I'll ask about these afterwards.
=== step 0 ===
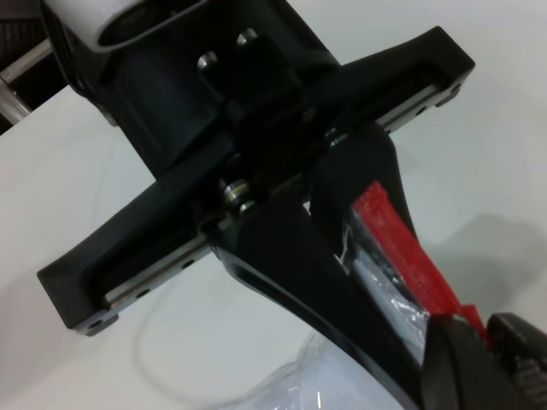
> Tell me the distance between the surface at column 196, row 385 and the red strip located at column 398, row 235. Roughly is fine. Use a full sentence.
Taking depth into account, the surface at column 196, row 385 and the red strip located at column 398, row 235 are 19 centimeters apart.
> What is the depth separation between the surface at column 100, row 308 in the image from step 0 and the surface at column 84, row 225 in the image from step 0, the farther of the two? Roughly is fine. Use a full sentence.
Taking the surface at column 100, row 308 in the image from step 0 as the reference, the surface at column 84, row 225 in the image from step 0 is farther away by 27 centimeters.
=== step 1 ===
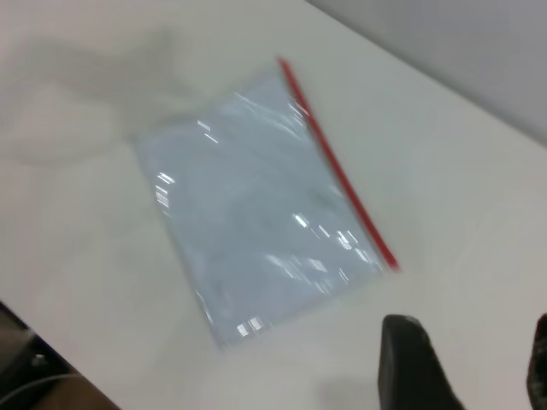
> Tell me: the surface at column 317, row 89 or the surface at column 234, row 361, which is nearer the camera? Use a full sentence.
Of the surface at column 317, row 89 and the surface at column 234, row 361, nearest the camera position is the surface at column 234, row 361.
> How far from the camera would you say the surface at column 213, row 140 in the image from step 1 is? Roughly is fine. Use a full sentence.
The surface at column 213, row 140 in the image from step 1 appears at a camera distance of 69 centimeters.
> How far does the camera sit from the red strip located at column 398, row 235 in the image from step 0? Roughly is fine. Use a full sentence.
The distance from the camera to the red strip located at column 398, row 235 in the image from step 0 is 11 centimeters.
